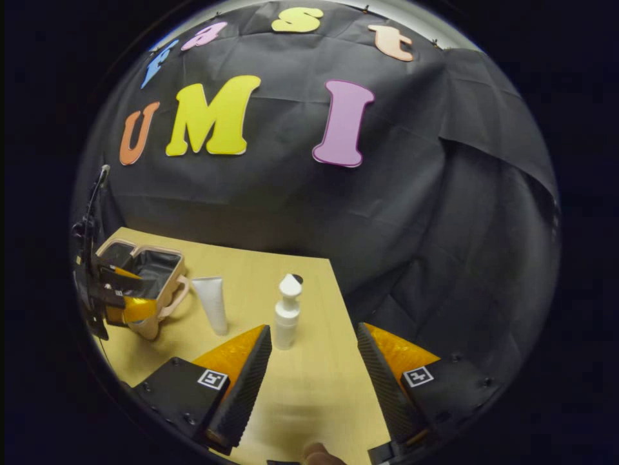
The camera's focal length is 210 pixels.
Q: How far is the point at (x=144, y=219) from me, looking through this camera?
(a) 65.6 centimetres
(b) 45.4 centimetres
A: (a) 65.6 centimetres
Q: Find which of the point at (x=363, y=124) and the point at (x=444, y=282) lies farther from the camera.
(a) the point at (x=444, y=282)
(b) the point at (x=363, y=124)
A: (a) the point at (x=444, y=282)
Q: Distance of the point at (x=162, y=271) from camera < 37 centimetres?
(a) Yes
(b) No
A: (b) No
Q: Is the point at (x=276, y=200) less than 100 centimetres away from where the picture was taken?
(a) No
(b) Yes
A: (b) Yes
Q: Tell me if the point at (x=420, y=136) is nearer to the camera than 200 centimetres.
(a) Yes
(b) No
A: (a) Yes
Q: how far away is the point at (x=440, y=192) from the camera in this shot
(a) 160.3 centimetres
(b) 73.5 centimetres
(c) 33.7 centimetres
(d) 349.7 centimetres
A: (b) 73.5 centimetres
